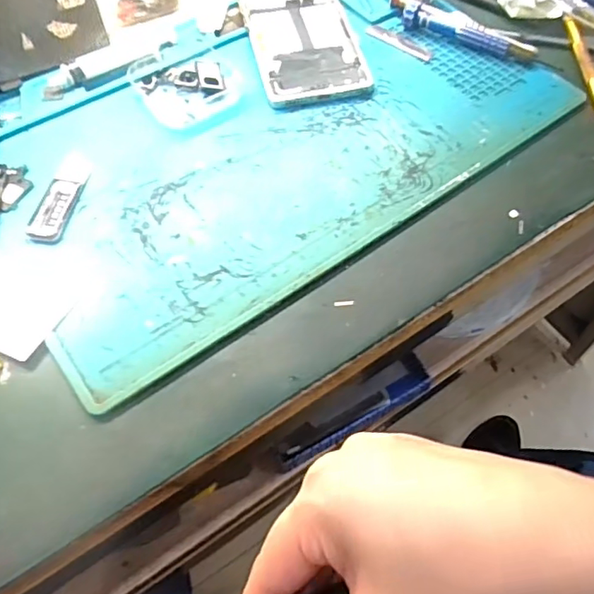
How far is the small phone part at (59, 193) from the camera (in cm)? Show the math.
Endpoints: (81, 155), (37, 242)
True size ≈ 5.8 cm
Size in the image = √((81 − 37)² + (242 − 155)²) = 97 px
Focal length ≈ 560 px
Distance from the camera = focal length × true size ÷ size in the image = 560 × 5.8 ÷ 97 = 33.5 cm
